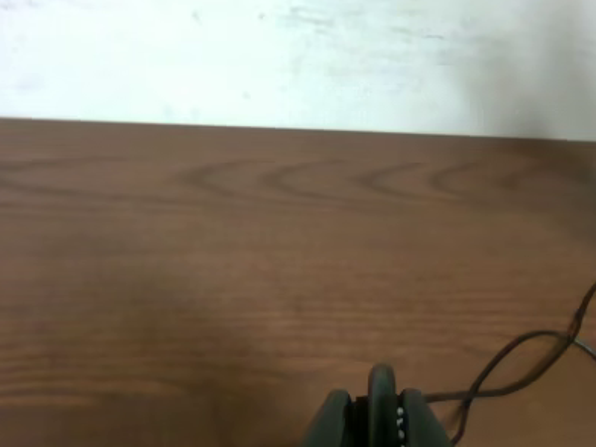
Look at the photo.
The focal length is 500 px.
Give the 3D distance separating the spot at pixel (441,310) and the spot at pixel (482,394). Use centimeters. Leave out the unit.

9.2

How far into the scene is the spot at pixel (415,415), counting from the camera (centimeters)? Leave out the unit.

7.6

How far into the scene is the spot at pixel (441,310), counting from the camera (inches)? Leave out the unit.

18.6

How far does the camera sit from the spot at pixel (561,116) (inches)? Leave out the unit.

27.5

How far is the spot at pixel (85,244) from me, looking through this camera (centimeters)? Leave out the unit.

49.5

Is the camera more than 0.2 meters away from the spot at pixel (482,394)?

yes

